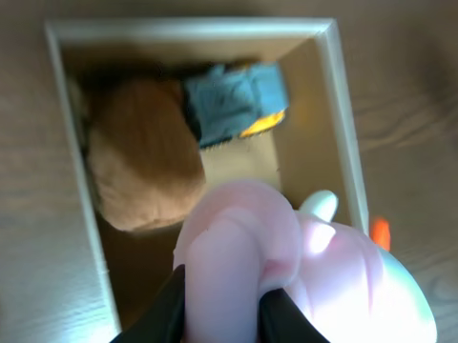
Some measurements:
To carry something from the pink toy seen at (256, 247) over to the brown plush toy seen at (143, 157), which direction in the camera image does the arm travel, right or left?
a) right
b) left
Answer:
b
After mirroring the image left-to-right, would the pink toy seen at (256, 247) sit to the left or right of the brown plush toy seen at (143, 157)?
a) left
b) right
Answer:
a
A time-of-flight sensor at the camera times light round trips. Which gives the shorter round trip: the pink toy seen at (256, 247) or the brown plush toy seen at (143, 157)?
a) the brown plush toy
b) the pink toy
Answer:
b
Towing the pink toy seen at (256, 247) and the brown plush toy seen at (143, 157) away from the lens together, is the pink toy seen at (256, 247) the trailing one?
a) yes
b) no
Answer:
a
